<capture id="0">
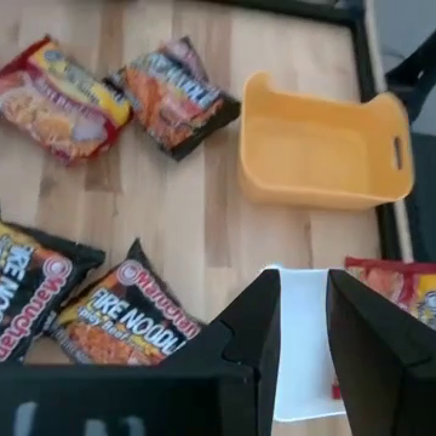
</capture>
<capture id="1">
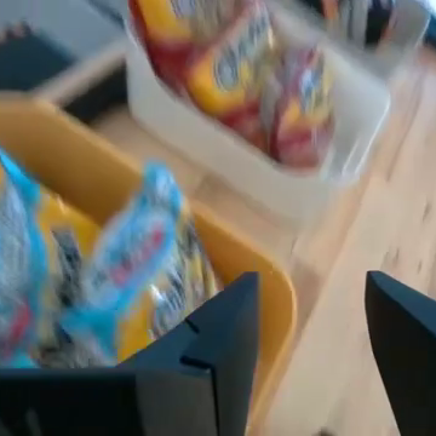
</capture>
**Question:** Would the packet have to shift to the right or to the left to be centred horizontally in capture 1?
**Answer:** left

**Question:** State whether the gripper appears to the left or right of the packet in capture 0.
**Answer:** right

